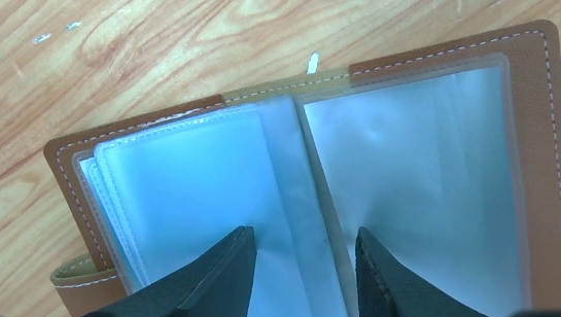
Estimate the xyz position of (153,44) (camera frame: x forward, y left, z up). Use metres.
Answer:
(0.144, 0.039, 0.035)

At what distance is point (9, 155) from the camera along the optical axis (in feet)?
0.51

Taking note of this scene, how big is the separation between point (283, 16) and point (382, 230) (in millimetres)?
74

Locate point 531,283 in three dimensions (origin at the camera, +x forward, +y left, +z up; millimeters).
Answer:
(137, -83, -41)

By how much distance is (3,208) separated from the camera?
159 mm

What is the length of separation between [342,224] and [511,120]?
0.196ft

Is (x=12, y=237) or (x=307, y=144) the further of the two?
(x=12, y=237)

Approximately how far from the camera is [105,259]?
0.15m

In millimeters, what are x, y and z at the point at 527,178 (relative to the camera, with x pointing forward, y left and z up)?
(127, -74, -6)

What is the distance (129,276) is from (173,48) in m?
0.07

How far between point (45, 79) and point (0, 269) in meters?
0.07

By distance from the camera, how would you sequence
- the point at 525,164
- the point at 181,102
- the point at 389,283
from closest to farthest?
the point at 389,283 → the point at 525,164 → the point at 181,102

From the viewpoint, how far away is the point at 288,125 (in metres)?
0.13

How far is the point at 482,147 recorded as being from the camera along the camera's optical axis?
0.13m

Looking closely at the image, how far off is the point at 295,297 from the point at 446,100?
8.1 cm

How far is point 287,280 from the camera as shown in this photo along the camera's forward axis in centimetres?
14.8

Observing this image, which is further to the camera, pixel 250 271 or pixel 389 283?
pixel 250 271

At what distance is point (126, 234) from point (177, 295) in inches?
2.40

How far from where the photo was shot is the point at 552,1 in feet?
0.45

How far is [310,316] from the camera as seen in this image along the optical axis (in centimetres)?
15.2

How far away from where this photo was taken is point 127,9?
0.466ft

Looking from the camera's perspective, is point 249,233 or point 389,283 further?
point 249,233

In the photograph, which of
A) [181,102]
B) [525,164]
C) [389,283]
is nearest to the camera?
[389,283]
